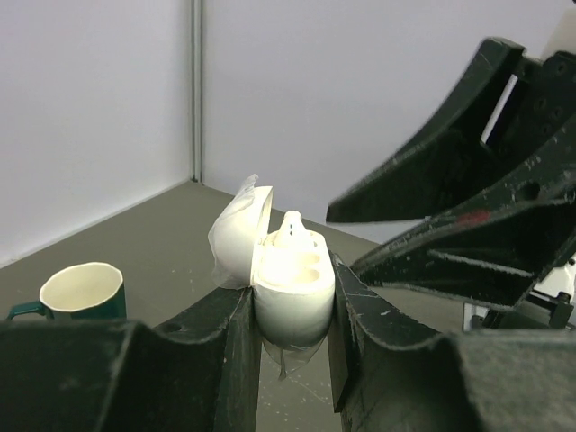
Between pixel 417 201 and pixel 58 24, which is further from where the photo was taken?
pixel 58 24

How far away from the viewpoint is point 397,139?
73.7cm

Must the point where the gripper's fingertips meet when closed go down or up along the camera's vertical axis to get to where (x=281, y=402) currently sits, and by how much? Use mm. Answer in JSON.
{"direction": "down", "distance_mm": 206}

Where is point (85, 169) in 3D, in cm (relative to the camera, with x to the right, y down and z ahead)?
(-40.8, -9.3, 68.8)

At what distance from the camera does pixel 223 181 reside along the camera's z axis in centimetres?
97.7

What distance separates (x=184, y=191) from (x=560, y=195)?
2.784 ft

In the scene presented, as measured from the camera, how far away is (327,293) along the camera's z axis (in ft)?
0.327

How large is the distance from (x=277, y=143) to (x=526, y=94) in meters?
0.719

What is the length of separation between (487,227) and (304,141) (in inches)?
27.60

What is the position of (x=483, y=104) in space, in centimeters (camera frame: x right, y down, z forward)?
(9.4, -5.5, 17.1)

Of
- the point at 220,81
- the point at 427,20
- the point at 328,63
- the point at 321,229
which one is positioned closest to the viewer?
the point at 427,20

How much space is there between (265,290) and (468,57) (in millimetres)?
695

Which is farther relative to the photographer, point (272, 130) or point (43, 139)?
point (272, 130)

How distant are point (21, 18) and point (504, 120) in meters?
0.662

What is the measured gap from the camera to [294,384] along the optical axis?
1.463ft

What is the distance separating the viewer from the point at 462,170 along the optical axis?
7.55 inches

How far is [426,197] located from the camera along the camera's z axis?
0.650 ft

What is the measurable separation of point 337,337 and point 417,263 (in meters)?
0.085

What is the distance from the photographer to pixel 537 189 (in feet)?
0.441

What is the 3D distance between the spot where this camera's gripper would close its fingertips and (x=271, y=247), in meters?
0.031

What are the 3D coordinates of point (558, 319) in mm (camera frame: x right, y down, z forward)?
(311, 121, 406)

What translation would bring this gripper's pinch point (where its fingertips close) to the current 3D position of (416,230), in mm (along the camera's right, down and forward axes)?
(54, -13, 7)

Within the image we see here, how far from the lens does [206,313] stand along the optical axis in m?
0.085

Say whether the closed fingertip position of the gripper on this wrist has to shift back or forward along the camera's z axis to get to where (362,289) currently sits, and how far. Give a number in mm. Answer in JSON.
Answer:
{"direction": "back", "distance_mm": 45}

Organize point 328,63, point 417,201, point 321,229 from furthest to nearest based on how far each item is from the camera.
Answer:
point 321,229, point 328,63, point 417,201

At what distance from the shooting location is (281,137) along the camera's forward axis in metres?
0.849

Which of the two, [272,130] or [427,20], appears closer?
[427,20]
